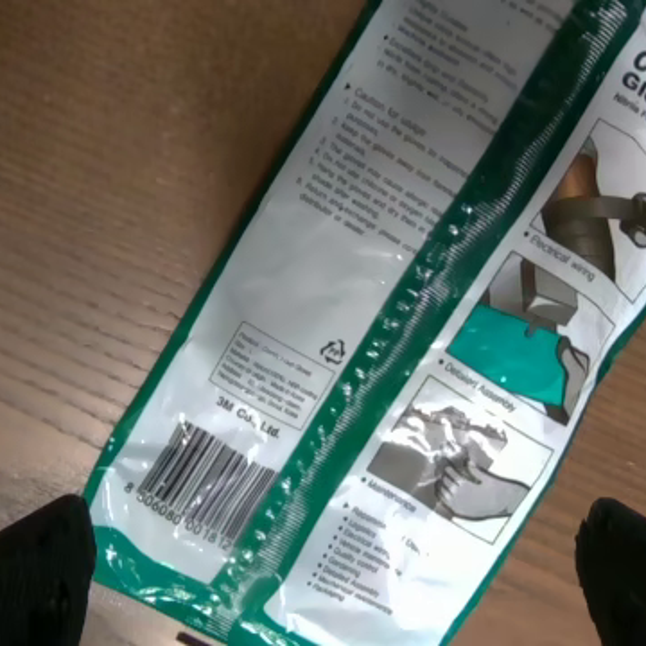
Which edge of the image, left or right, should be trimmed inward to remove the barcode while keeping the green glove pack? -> left
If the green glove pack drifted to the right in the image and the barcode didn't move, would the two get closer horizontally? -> no
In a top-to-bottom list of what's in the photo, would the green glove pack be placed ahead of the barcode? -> yes
